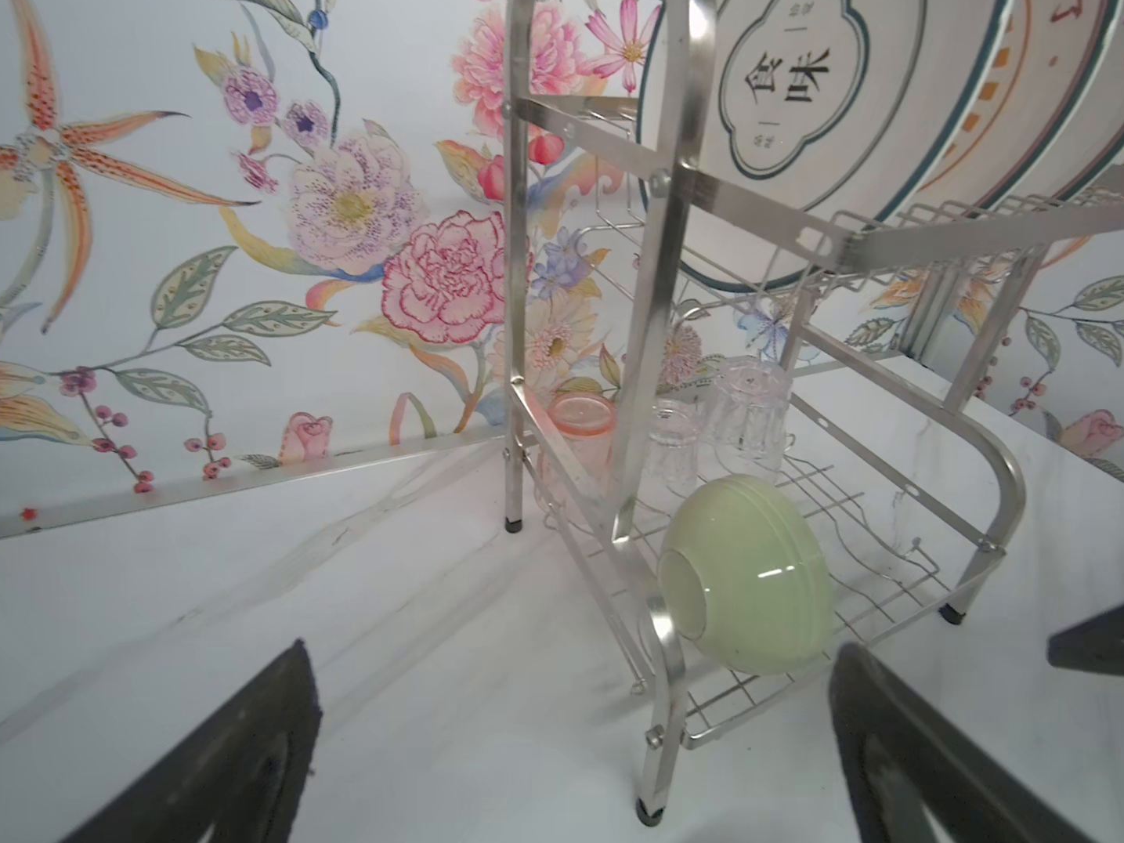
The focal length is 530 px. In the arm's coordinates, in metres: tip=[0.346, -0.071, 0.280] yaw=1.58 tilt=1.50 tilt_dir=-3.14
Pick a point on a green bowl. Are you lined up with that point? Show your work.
Green bowl: at (748, 572)
Going straight down, the gripper lands: below the picture
Gap right in the picture ≈ 0.112 m
Gap up in the picture ≈ 0.147 m
Picture right, in the arm's axes = (cos(yaw), sin(yaw)) = (cos(1.58), sin(1.58)) = (-0.009, 1.000)
Picture up, in the arm's axes = (-sin(yaw), cos(yaw)) = (-1.000, -0.009)
Move = gap right × picture right + gap up × picture up = 0.112 × (-0.009, 1.000) + 0.147 × (-1.000, -0.009) = (-0.148, 0.111) m
Goal = tip + move = (0.346, -0.071) + (-0.148, 0.111) = (0.198, 0.040) m
Distance to move = √((-0.148)² + 0.111²) = 0.185 m
Lined up (within 0.02 m)? 0.185 ≥ 0.02, so no
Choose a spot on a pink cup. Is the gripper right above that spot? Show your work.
Pink cup: at (583, 415)
Going straight down, the gripper lands: below the picture
Gap right in the picture ≈ 0.025 m
Gap up in the picture ≈ 0.291 m
Picture right, in the arm's axes = (cos(yaw), sin(yaw)) = (cos(1.58), sin(1.58)) = (-0.009, 1.000)
Picture up, in the arm's axes = (-sin(yaw), cos(yaw)) = (-1.000, -0.009)
Move = gap right × picture right + gap up × picture up = 0.025 × (-0.009, 1.000) + 0.291 × (-1.000, -0.009) = (-0.291, 0.022) m
Goal = tip + move = (0.346, -0.071) + (-0.291, 0.022) = (0.055, -0.049) m
Distance to move = √((-0.291)² + 0.022²) = 0.292 m
Lined up (within 0.02 m)? 0.292 ≥ 0.02, so no
